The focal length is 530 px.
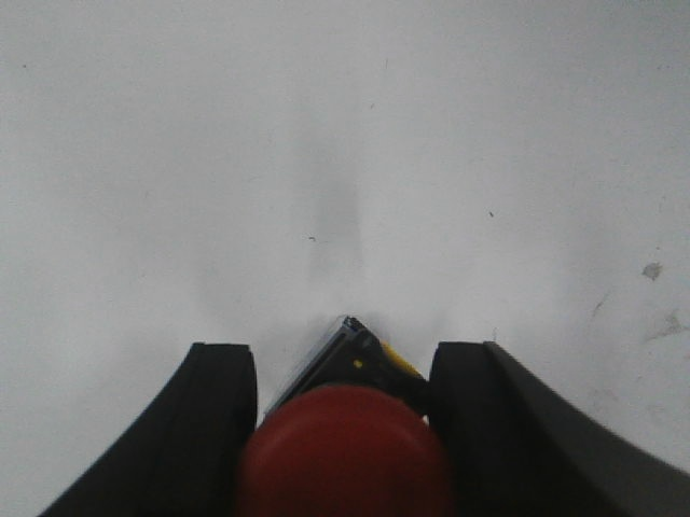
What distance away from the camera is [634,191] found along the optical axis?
17.5 centimetres

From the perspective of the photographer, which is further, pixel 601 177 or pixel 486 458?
pixel 601 177

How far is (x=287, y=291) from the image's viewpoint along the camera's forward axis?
17.0 centimetres

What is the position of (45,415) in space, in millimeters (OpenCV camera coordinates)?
(-92, 54, 165)

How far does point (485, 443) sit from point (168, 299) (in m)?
0.115

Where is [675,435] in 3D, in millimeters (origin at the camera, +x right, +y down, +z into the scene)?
(109, 64, 176)

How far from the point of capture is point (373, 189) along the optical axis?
17.1 cm

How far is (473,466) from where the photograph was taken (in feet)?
0.258

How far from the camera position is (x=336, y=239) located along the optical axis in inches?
6.72

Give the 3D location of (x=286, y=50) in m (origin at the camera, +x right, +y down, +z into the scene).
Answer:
(-0.018, -0.060, 0.167)

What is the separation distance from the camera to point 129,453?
7.8 centimetres

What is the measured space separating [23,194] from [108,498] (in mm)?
127

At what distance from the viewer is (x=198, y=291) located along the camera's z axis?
0.551 ft

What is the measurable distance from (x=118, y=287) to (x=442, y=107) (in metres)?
0.117

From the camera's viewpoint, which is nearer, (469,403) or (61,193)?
(469,403)

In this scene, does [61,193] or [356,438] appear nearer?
[356,438]

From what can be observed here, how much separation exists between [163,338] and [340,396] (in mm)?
94

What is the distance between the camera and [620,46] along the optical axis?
17.4 centimetres

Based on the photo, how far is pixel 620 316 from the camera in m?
0.175

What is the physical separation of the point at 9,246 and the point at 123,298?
1.49 inches

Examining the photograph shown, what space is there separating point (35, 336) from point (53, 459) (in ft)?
0.126
